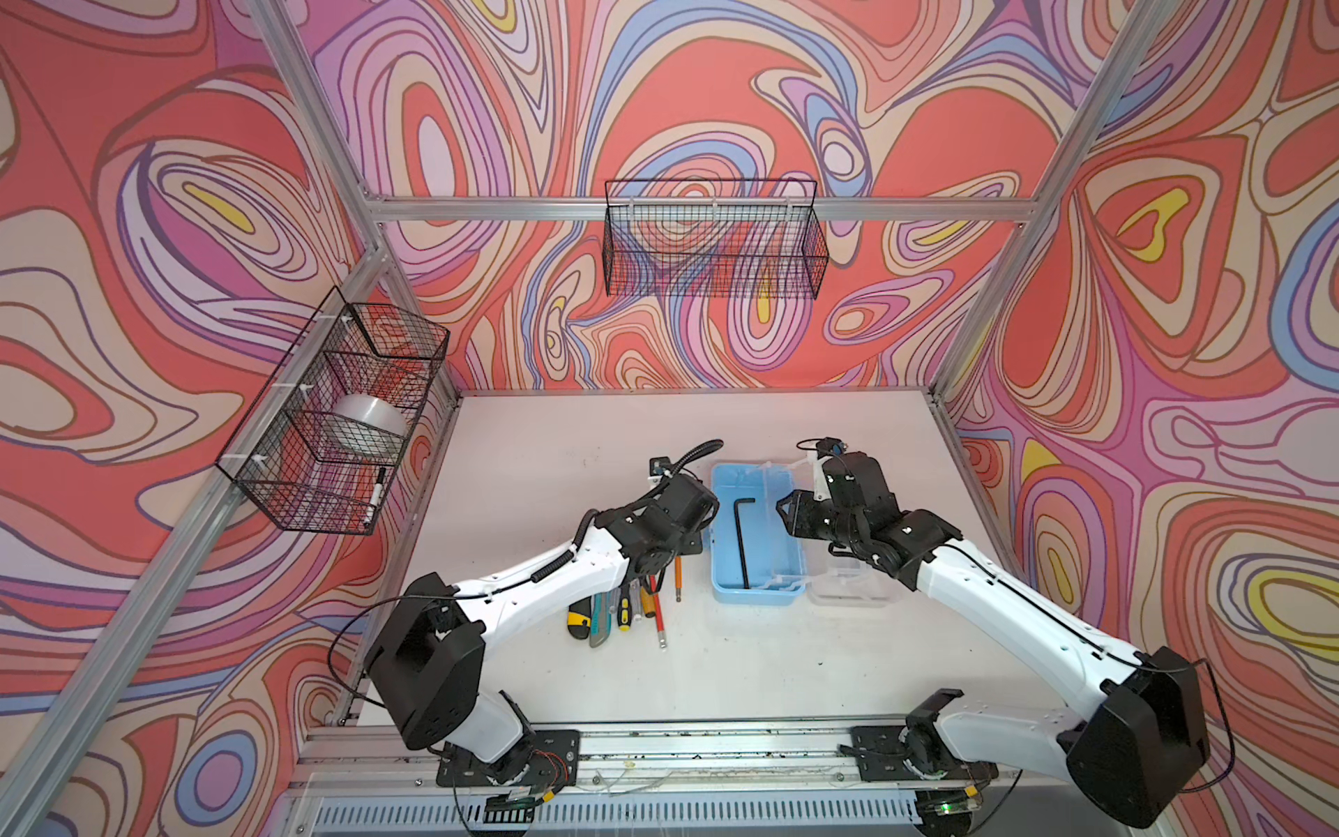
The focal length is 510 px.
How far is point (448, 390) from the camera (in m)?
1.24
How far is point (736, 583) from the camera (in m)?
0.93
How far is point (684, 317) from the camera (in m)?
1.14
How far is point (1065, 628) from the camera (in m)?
0.46
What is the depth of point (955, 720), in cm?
62.3
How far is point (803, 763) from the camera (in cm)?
75.4
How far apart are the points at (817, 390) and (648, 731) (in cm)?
86.0
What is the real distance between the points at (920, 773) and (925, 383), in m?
0.89
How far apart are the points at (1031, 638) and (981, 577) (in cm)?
6.7
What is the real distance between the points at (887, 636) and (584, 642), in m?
0.52
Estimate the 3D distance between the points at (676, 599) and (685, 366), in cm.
61.3
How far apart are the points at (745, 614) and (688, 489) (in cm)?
36.9
